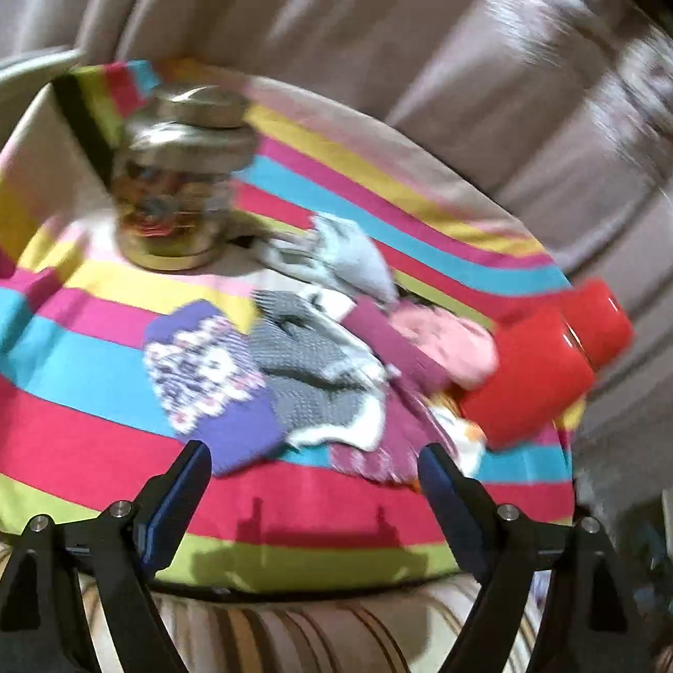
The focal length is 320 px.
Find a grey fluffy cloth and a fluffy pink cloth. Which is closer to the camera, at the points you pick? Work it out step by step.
Grey fluffy cloth: at (325, 379), depth ≈ 24.1 cm
Fluffy pink cloth: at (449, 339), depth ≈ 28.9 cm
Comparison: 24.1 < 28.9
Answer: grey fluffy cloth
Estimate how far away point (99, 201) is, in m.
0.27
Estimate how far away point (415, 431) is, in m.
0.23
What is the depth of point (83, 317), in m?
0.22
